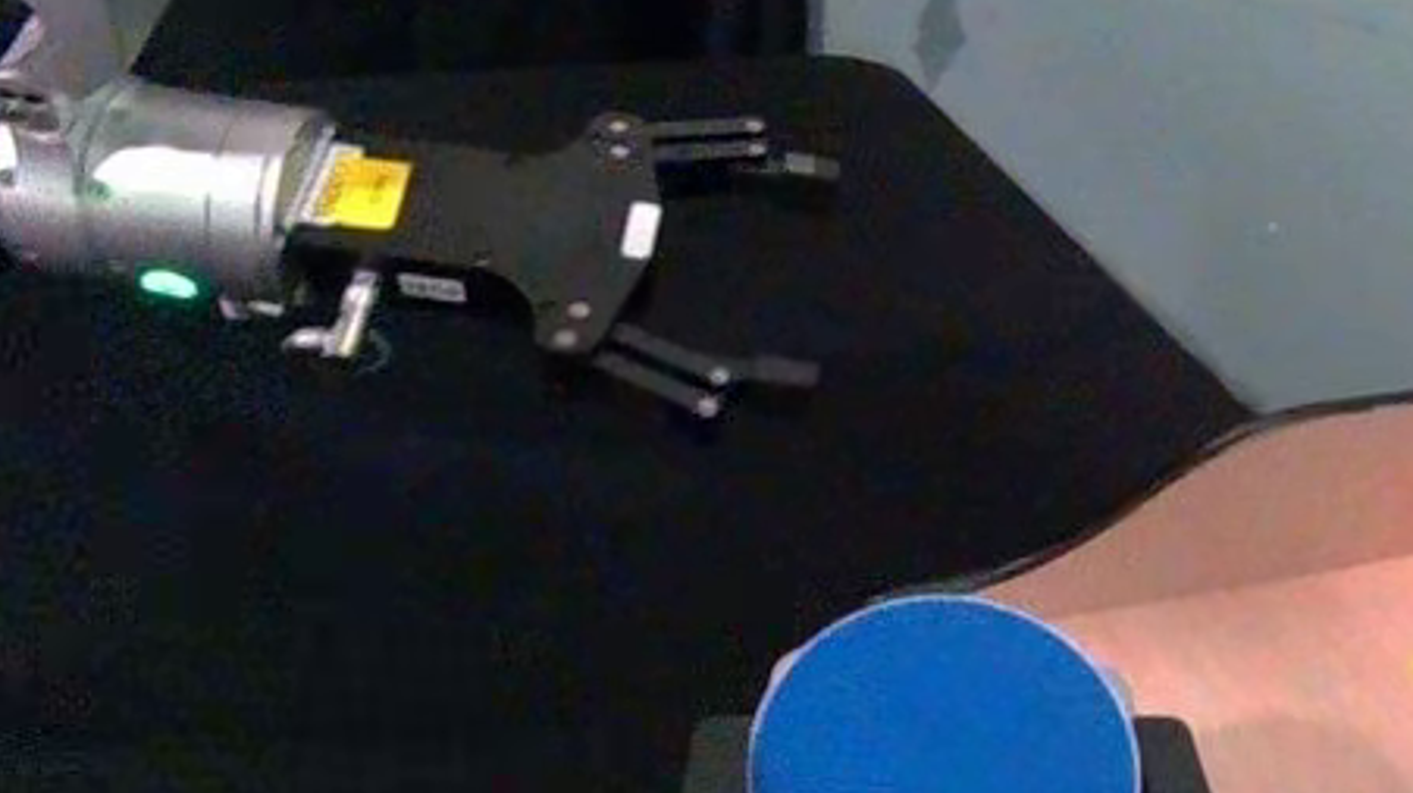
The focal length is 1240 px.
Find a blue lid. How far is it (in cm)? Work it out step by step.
Location: (944, 788)
Edge pixels: (750, 778), (1138, 778)
Size in pixels = 1138 − 750 = 388 px
Physical size ≈ 4.5 cm
Distance = focal length × physical size / size in pixels = 1240 × 4.5 / 388 = 14.4 cm
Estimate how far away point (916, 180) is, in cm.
70.8
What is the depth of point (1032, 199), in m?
0.709
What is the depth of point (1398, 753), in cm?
28.5
